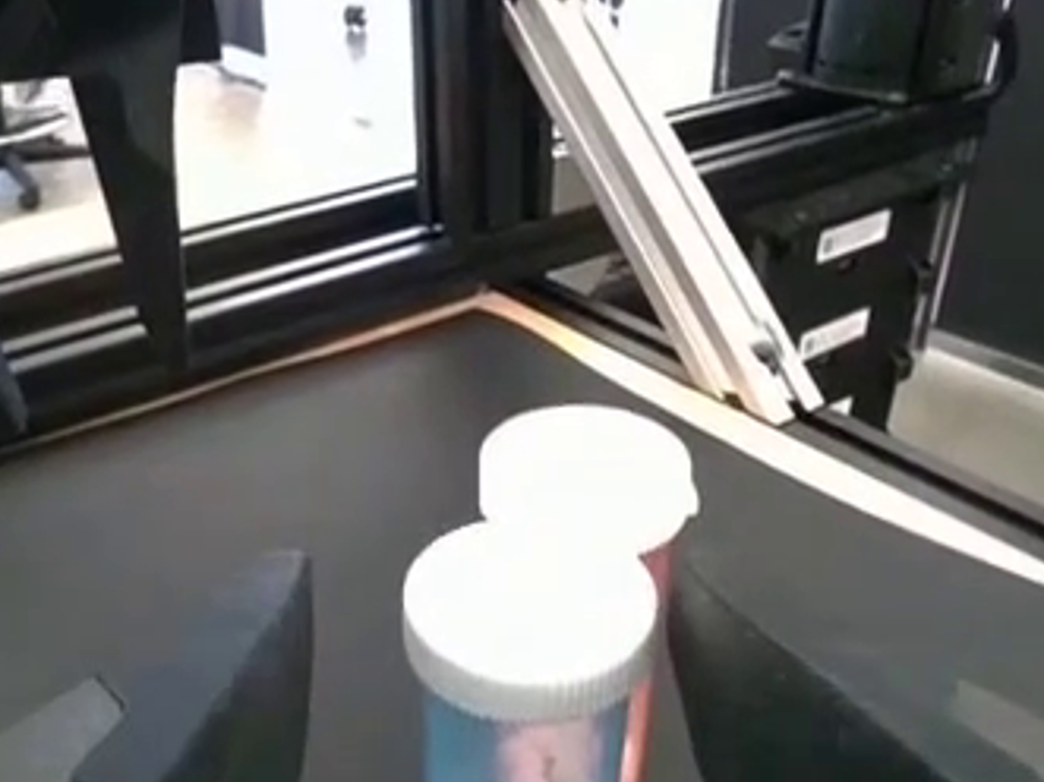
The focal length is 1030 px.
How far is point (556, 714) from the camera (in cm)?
10.0
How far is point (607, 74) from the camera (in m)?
0.280
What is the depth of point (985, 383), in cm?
192.2
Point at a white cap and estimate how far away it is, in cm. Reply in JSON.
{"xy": [525, 606], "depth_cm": 10.7}
